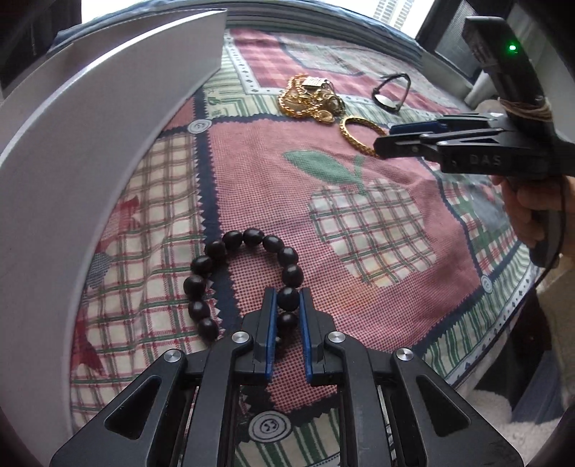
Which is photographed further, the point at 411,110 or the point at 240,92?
the point at 411,110

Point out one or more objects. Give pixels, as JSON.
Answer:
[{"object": "dark bead bracelet", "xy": [234, 248]}, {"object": "white box", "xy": [90, 144]}]

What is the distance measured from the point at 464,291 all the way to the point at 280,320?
176mm

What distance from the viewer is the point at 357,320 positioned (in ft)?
0.408

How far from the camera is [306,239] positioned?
0.484ft

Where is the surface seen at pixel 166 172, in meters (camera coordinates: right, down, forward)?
(-0.092, -0.051, 0.148)

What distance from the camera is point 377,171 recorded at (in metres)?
0.197

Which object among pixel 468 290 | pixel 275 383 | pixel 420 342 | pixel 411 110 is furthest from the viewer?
pixel 411 110

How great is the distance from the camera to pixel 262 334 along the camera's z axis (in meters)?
0.079

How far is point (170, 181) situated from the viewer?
145mm

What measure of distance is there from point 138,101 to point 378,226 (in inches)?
8.33

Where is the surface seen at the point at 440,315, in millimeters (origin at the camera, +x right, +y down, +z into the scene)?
(124, 62, 138)

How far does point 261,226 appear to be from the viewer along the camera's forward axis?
0.474 feet

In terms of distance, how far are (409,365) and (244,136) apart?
19.8cm

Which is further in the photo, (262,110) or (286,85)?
(286,85)

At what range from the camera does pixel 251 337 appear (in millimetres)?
76

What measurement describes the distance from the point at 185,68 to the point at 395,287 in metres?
0.271

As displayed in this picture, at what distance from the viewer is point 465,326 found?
0.138m
